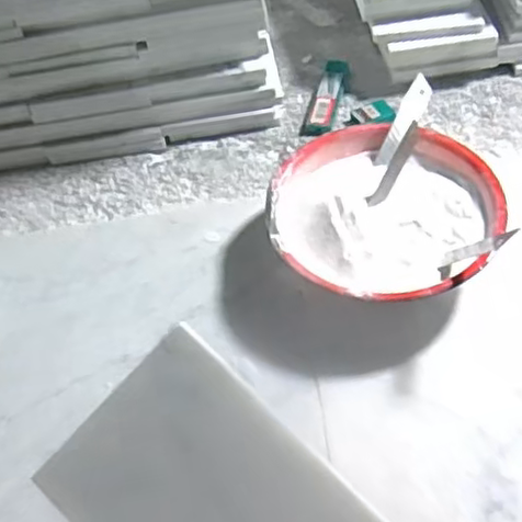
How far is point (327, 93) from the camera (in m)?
0.681
